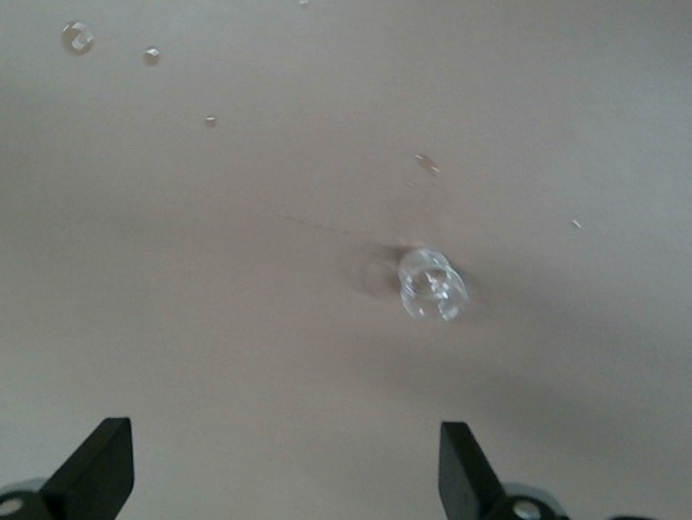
**Question:** In this picture, how far from the camera is pixel (410, 384)? Give it in inches. A rough figure will do. Return JSON.
**Answer:** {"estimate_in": 20}

**Question:** How far would I have to move to get from pixel (19, 425) to pixel (331, 471) in a straight line? Give it in inches. A rough figure will do. Return JSON.
**Answer:** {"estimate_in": 13}

**Question:** Work out how far pixel (19, 425) is from the camera's viewpoint. Give it in inches. A rough figure will do. Return JSON.
**Answer:** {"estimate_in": 21}

**Question:** What's the depth of pixel (52, 394) in this frame? Give it in inches. A rough figure will do. Return JSON.
**Answer:** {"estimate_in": 20}

**Question:** What's the distance to pixel (468, 353) from the camera position? Give it in inches. A rough figure will do. Return JSON.
**Answer:** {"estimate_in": 19}

